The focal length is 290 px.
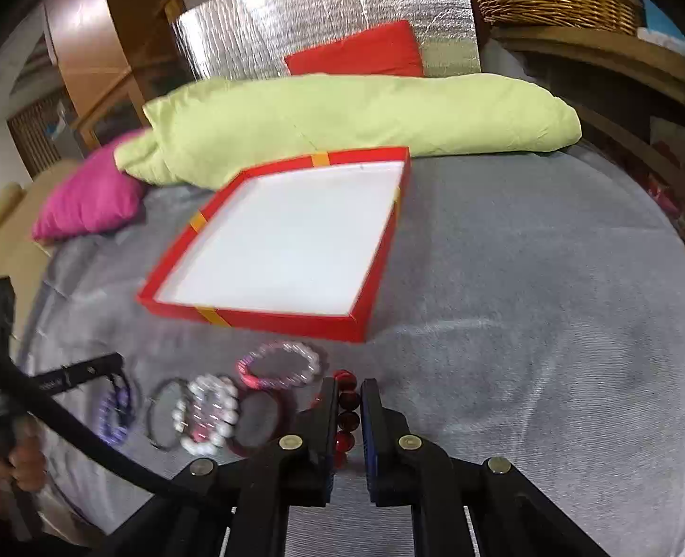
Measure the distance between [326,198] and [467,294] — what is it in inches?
8.15

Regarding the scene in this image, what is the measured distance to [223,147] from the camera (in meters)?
0.42

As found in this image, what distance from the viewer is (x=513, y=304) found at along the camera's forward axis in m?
0.19

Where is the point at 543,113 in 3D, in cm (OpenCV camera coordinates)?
(27.9, -24.4, 28.8)

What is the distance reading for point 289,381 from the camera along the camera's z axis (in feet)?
0.60

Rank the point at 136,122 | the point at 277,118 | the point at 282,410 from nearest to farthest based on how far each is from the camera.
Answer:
1. the point at 282,410
2. the point at 277,118
3. the point at 136,122

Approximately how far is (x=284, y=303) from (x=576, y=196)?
35.5 cm

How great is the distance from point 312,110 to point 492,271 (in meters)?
0.35

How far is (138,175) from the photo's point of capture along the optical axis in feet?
1.62

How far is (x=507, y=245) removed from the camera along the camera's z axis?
0.750ft

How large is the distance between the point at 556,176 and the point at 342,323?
35.0 cm

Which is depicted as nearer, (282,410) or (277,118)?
(282,410)

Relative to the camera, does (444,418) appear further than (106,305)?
No

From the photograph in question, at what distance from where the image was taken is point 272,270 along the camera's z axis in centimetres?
26.7

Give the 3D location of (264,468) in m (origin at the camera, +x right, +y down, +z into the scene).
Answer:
(-0.022, 0.051, 0.064)

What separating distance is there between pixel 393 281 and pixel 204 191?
1.526 feet

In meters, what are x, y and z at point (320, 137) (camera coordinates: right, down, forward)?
(-0.033, -0.213, 0.401)

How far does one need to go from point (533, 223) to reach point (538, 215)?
0.059ft

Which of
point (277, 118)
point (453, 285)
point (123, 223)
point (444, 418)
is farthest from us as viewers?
point (123, 223)

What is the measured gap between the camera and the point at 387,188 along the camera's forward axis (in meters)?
0.32

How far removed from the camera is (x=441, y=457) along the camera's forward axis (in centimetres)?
6.8

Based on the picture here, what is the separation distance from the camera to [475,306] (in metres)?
0.19

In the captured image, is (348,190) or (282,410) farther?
(348,190)
